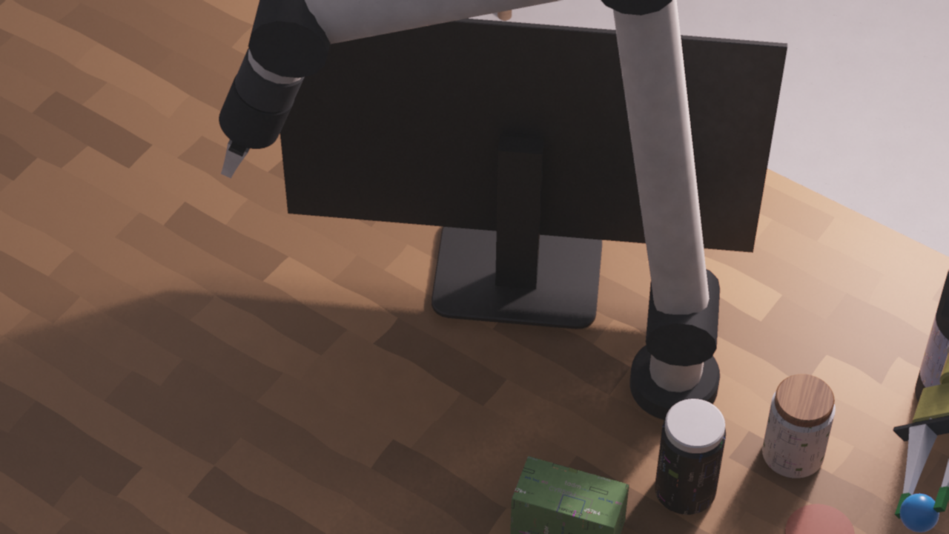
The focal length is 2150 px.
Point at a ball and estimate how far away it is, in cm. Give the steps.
Location: (918, 513)
Edges: (900, 513), (938, 513)
Size in pixels = 938 − 900 = 38 px
Real size ≈ 3.9 cm
Depth = focal length × real size / size in pixels = 2150 × 3.9 / 38 = 220.7 cm
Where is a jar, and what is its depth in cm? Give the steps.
Location: (798, 426)
Edges: (768, 418), (830, 433)
Size in pixels = √((830 − 768)² + (433 − 418)²) = 64 px
Real size ≈ 7.6 cm
Depth = focal length × real size / size in pixels = 2150 × 7.6 / 64 = 255.3 cm
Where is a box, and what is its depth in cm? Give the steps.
Location: (566, 501)
Edges: (513, 494), (625, 506)
Size in pixels = √((625 − 513)² + (506 − 494)²) = 113 px
Real size ≈ 13.6 cm
Depth = focal length × real size / size in pixels = 2150 × 13.6 / 113 = 258.8 cm
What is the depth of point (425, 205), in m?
2.793
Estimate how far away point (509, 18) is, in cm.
414.8
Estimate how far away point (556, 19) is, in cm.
414.9
